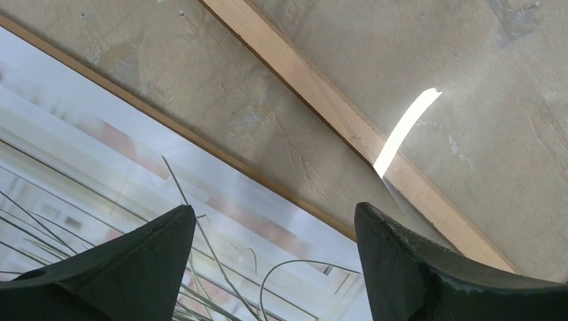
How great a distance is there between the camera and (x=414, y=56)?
19.4 centimetres

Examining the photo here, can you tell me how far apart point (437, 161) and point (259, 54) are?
128 millimetres

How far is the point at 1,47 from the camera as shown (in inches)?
7.16

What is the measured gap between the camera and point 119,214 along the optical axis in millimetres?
198

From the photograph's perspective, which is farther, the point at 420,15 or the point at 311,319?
the point at 311,319

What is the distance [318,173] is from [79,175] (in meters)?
0.14

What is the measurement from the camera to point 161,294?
0.11 meters

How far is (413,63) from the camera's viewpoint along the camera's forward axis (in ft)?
0.64

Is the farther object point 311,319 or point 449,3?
point 311,319

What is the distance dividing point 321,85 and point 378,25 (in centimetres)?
4.9

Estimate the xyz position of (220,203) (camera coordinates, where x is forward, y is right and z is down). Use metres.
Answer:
(0.199, -0.038, 0.026)

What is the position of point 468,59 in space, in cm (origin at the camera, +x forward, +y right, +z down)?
(19.5, 11.3, -6.2)

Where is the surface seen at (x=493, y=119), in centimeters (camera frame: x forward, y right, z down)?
(20.1, 13.2, -2.6)

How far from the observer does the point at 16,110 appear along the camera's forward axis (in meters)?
0.19

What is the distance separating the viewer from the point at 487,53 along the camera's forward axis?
195 millimetres

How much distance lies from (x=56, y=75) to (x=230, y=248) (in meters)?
0.14

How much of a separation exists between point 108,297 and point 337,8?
17.9 cm

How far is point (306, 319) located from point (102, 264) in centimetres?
16.3

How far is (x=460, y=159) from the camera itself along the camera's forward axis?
0.669ft

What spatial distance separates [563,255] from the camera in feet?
0.71
